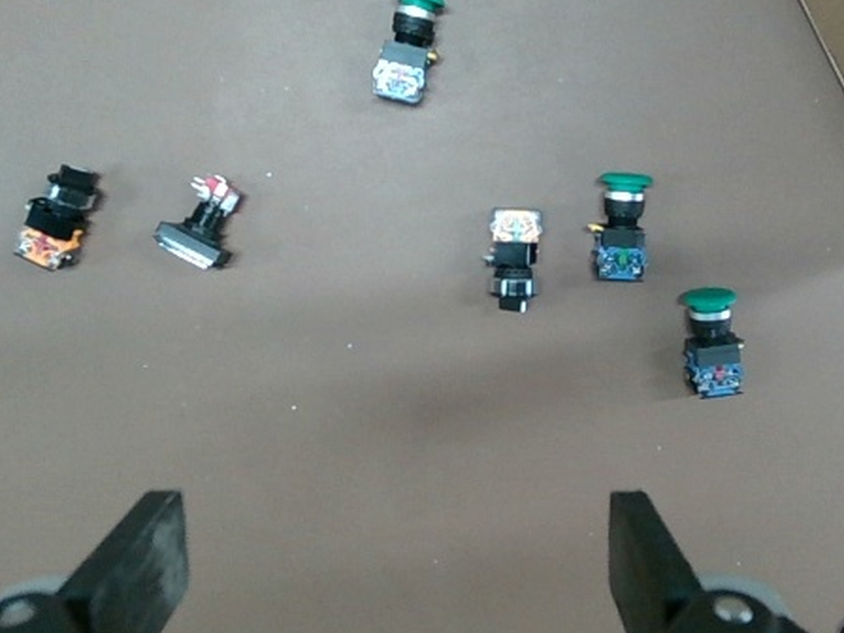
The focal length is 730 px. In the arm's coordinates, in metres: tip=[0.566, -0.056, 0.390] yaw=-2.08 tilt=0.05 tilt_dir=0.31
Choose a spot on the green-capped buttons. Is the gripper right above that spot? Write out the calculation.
Green-capped buttons: pixel (616, 227)
Where the gripper would land: (440, 288)
Error right in the image: about 0.132 m
Error up in the image: about 0.047 m
Image right, in the arm's axes = (cos(yaw), sin(yaw)) = (cos(-2.08), sin(-2.08)) = (-0.487, -0.873)
Image up, in the arm's axes = (-sin(yaw), cos(yaw)) = (0.873, -0.487)
Move = error right * image right + error up * image up = 0.132 * (-0.487, -0.873) + 0.047 * (0.873, -0.487) = (-0.023, -0.138) m
Goal = tip + move = (0.566, -0.056) + (-0.023, -0.138) = (0.543, -0.194) m
Length of the move = sqrt((-0.023)^2 + (-0.138)^2) = 0.140 m
Lined up (within 0.02 m)? 0.140 >= 0.02, so no
